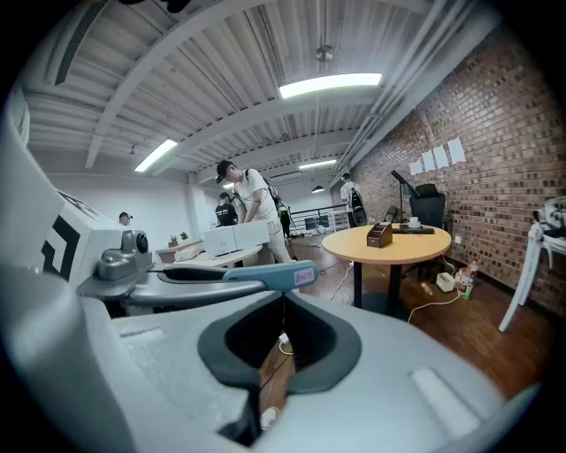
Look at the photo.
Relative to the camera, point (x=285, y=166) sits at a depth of 17ft.
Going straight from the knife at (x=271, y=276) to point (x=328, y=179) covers 18ft.
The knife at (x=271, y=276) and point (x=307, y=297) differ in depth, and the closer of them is point (x=307, y=297).
